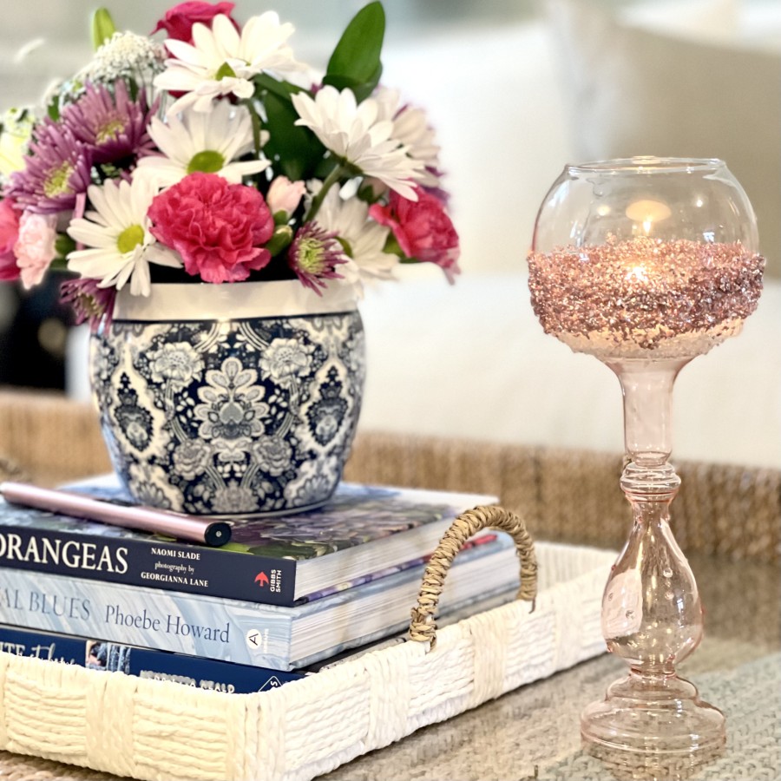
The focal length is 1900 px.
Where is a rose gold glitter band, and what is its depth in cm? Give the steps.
Pixel: (645, 296)
Opposite edges: (532, 299), (759, 292)
Apparent size = √((759 - 532)² + (299 - 292)²) = 227 px
Actual size ≈ 10.5 cm
Distance = focal length × actual size / apparent size = 1900 × 10.5 / 227 = 87.9 cm
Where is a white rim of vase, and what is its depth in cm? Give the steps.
Pixel: (231, 302)
Opposite edges: (114, 305), (354, 297)
Apparent size = √((354 - 114)² + (305 - 297)²) = 240 px
Actual size ≈ 12.2 cm
Distance = focal length × actual size / apparent size = 1900 × 12.2 / 240 = 96.6 cm
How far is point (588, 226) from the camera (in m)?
0.893
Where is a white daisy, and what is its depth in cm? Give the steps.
Pixel: (226, 60)
Opposite edges: (156, 86), (292, 32)
Apparent size = √((292 - 156)² + (86 - 32)²) = 146 px
Actual size ≈ 7.3 cm
Distance = focal length × actual size / apparent size = 1900 × 7.3 / 146 = 95.0 cm
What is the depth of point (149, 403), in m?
0.970
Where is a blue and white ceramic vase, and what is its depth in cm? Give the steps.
Pixel: (231, 395)
Opposite edges: (98, 403), (361, 384)
Apparent size = √((361 - 98)² + (403 - 384)²) = 264 px
Actual size ≈ 13.5 cm
Distance = focal length × actual size / apparent size = 1900 × 13.5 / 264 = 97.2 cm
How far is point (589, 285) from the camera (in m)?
0.875
